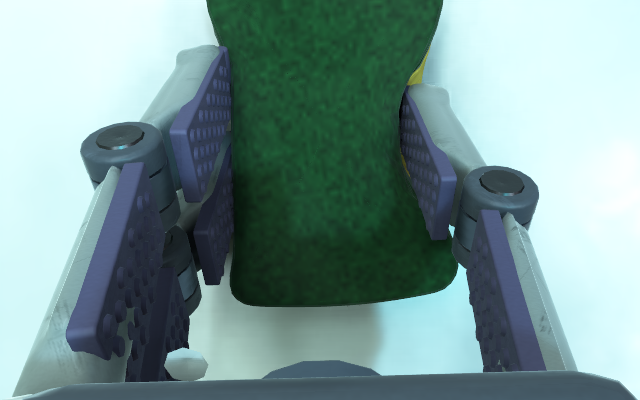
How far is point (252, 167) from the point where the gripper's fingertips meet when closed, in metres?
0.019

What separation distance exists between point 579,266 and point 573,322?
1.9 cm

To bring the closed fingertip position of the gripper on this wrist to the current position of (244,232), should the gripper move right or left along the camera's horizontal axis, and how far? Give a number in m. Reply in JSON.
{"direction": "left", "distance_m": 0.020}

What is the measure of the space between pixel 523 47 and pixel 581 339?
3.96 inches

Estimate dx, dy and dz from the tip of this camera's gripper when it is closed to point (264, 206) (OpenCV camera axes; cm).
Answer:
(-1.5, 1.6, 0.1)

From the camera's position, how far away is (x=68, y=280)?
2.49 inches

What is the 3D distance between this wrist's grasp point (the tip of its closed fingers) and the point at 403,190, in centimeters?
2.6

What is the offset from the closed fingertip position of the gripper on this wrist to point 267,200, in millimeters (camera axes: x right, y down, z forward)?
(-14, 15, 1)

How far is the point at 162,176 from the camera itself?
0.093 metres

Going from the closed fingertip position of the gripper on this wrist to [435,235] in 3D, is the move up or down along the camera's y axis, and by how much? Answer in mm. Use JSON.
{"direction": "down", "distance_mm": 23}

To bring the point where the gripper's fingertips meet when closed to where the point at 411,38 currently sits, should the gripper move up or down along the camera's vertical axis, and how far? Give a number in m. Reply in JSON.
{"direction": "up", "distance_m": 0.028}

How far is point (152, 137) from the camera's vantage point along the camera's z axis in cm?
9.1

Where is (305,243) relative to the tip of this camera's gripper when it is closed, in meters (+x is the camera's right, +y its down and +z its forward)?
(-0.004, 0.027, 0.000)

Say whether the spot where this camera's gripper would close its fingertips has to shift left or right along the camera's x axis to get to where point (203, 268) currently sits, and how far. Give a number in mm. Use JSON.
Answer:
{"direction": "left", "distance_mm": 28}

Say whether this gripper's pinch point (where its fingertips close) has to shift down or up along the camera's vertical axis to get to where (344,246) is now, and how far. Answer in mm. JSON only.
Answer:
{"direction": "down", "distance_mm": 27}

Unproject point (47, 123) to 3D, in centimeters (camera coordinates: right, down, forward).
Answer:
(-9.1, -2.6, 16.2)

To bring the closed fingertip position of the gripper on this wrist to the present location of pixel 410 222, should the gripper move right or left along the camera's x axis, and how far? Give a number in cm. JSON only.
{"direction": "right", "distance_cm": 2.5}

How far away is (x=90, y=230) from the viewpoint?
7.1 centimetres

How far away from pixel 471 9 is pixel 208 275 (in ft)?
0.395

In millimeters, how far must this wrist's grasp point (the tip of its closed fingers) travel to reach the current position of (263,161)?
16
